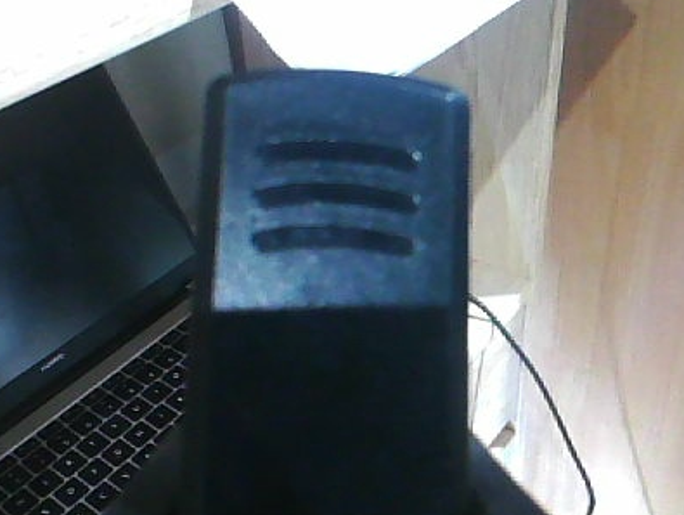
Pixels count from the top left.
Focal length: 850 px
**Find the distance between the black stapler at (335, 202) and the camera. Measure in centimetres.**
roughly 9.4 centimetres

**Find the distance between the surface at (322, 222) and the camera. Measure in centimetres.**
roughly 9.3 centimetres

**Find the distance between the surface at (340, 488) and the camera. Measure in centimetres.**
roughly 8.7 centimetres

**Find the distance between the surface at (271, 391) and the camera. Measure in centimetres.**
roughly 8.9 centimetres

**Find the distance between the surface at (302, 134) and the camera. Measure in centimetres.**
roughly 9.7 centimetres

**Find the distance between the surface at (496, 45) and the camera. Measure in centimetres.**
roughly 60.7 centimetres

